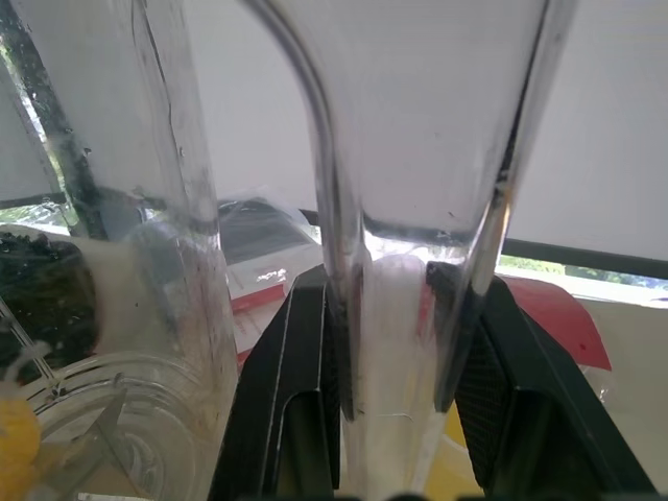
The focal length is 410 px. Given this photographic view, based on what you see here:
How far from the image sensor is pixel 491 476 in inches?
2.52

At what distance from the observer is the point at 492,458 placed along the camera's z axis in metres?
0.064

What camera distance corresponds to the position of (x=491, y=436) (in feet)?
0.212

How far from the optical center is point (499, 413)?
0.205ft

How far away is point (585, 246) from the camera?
0.637 m

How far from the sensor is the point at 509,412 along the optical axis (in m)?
0.061

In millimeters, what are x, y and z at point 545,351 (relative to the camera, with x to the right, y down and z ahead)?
(34, 16, 65)

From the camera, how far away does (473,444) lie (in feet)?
0.234

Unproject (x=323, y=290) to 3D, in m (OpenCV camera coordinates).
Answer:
(-0.002, 0.007, 0.073)

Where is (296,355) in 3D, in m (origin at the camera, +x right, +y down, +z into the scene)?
(-0.006, 0.016, 0.063)

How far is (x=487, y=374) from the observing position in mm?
65

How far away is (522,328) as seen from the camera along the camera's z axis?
0.068m
